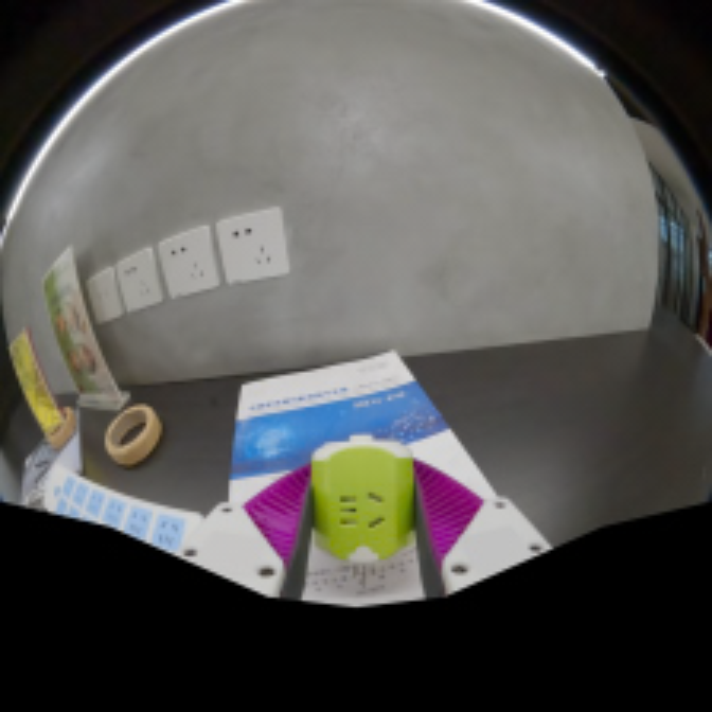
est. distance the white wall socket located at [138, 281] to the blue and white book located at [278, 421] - 310 millimetres
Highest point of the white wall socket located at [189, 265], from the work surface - 219 millimetres
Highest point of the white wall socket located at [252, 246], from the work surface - 222 millimetres
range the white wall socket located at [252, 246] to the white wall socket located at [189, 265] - 99 millimetres
